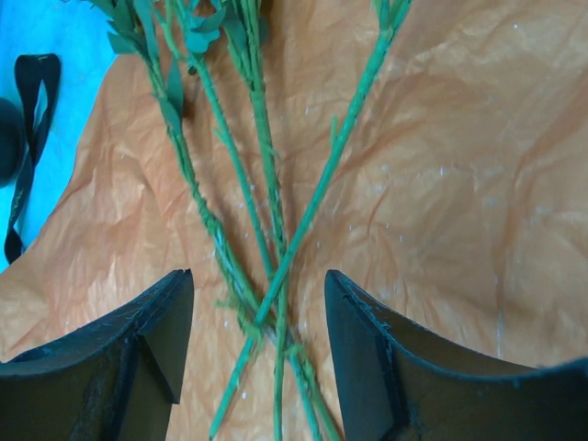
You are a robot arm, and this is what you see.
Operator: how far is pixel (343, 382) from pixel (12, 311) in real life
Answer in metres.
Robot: 0.343m.
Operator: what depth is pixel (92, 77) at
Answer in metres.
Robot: 0.323m.
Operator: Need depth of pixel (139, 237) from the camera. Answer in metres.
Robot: 0.269m.
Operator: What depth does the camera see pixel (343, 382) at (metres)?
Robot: 0.121m.
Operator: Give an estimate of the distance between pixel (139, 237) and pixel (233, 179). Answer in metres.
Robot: 0.093m.
